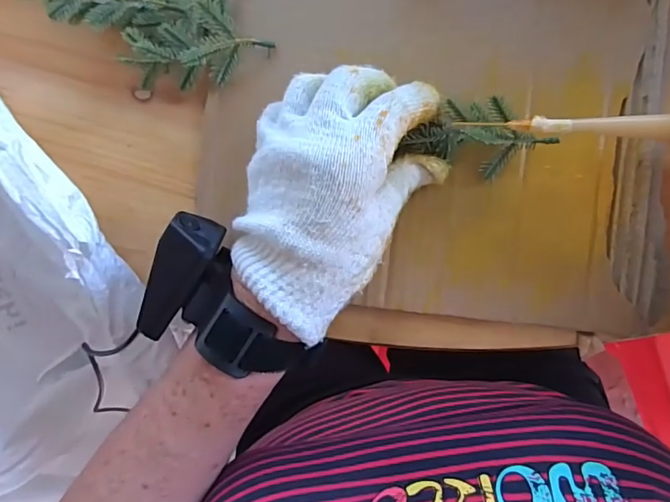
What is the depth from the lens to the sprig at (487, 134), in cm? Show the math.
Edge pixels: (397, 155), (557, 140)
Physical span across the view: about 9.2 cm
Span in pixels = sqrt((557 - 397)^2 + (155 - 140)^2) = 161 px
Focal length: about 470 px
Distance = focal length * physical span / span in pixels = 470 * 9.2 / 161 = 26.9 cm
